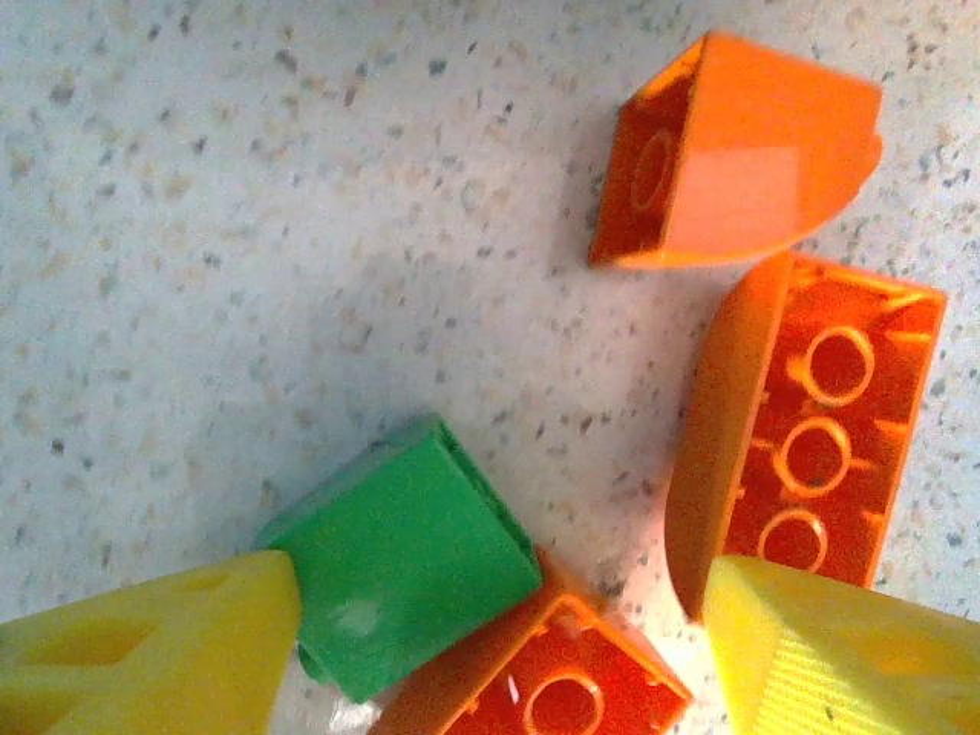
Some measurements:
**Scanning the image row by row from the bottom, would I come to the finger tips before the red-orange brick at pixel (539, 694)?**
no

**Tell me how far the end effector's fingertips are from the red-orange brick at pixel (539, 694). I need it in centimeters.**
2.3

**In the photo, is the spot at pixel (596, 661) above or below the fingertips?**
below

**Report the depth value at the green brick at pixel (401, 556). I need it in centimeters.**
9.5

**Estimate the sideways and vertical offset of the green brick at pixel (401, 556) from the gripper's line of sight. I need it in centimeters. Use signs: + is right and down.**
-1.5, -0.3

